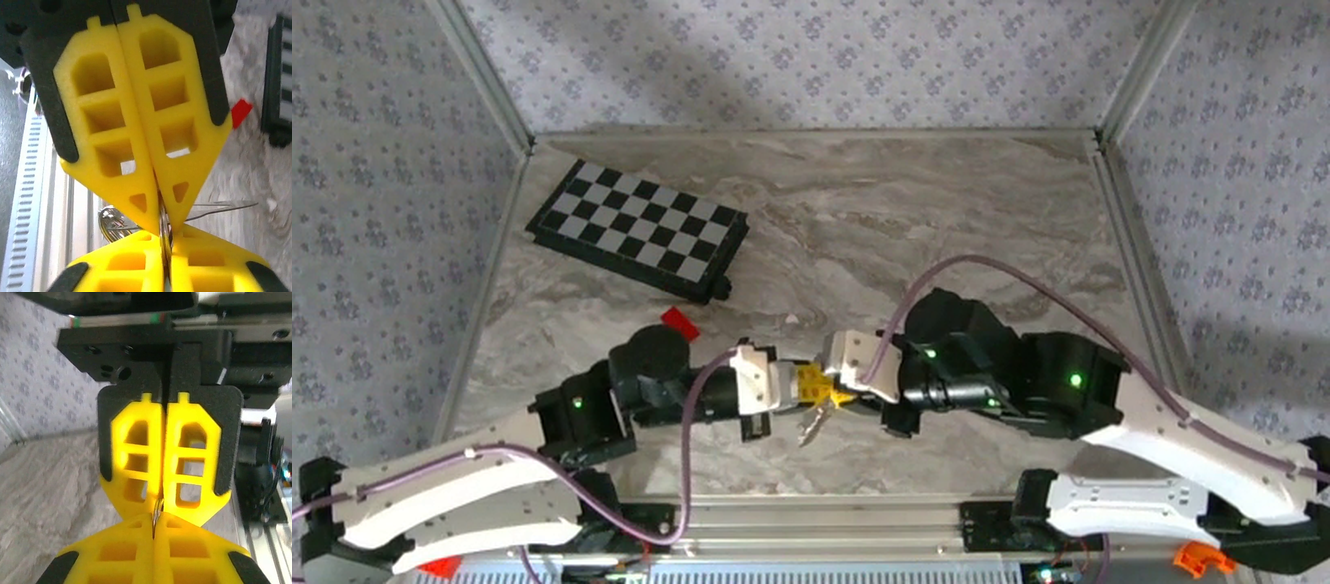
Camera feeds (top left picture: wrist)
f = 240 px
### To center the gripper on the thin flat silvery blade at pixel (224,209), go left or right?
right

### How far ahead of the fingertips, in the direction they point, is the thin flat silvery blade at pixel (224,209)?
about 24.3 centimetres

